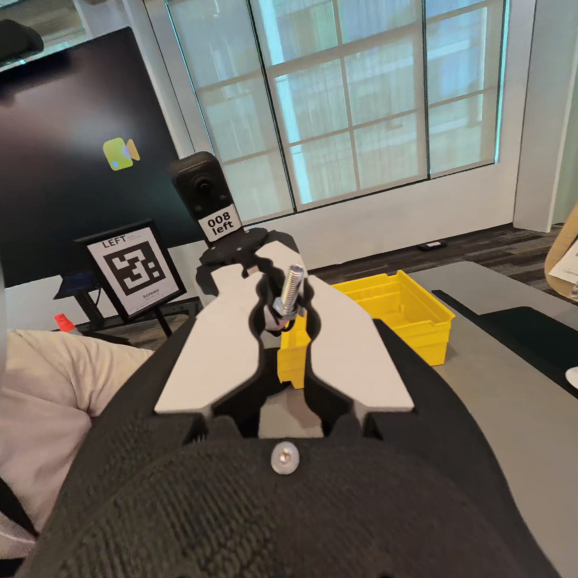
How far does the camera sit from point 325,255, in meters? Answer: 3.020
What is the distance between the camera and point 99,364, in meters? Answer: 0.384
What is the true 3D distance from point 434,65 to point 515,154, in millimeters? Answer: 1268
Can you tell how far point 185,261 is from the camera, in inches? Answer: 109.3
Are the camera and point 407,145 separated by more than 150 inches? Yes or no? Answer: no
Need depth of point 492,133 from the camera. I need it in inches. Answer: 101.6
